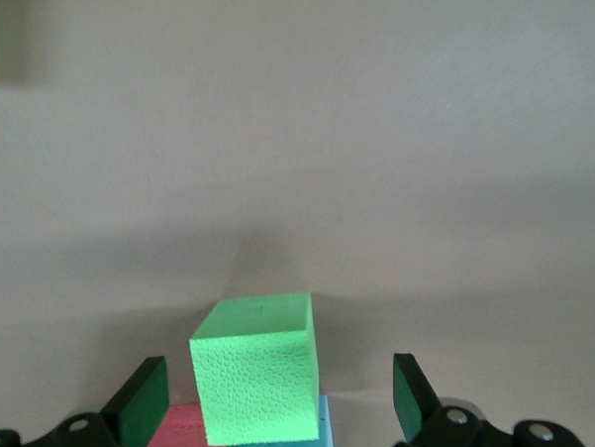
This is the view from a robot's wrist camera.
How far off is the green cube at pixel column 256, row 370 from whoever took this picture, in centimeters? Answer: 18.2 cm
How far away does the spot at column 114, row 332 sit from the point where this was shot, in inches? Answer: 10.2 in
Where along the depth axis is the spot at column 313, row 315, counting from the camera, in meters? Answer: 0.251 m
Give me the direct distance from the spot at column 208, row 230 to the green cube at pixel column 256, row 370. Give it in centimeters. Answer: 9.7 cm
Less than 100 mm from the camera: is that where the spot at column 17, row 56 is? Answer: no
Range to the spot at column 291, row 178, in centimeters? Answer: 23.7 cm
